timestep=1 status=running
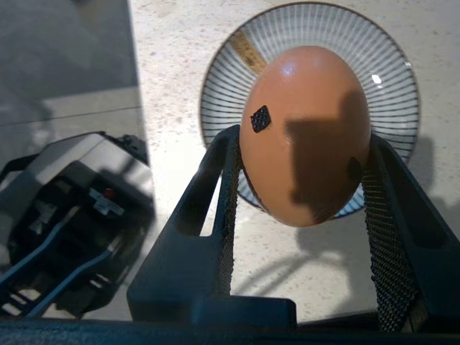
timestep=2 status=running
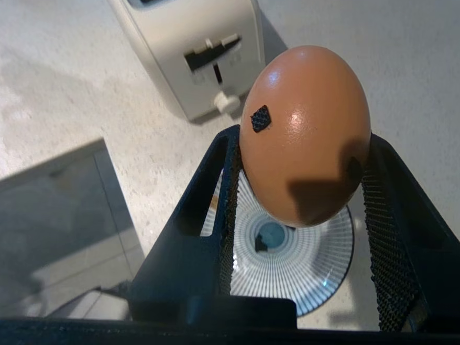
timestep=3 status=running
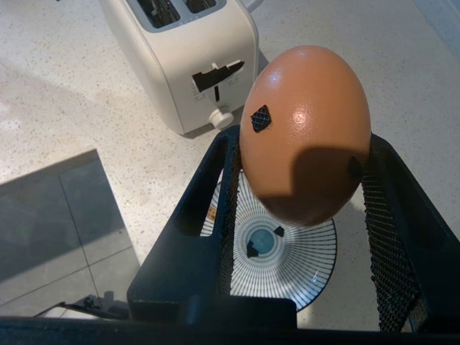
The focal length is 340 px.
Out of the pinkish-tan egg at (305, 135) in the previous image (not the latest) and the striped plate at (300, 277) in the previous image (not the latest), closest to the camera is the pinkish-tan egg.
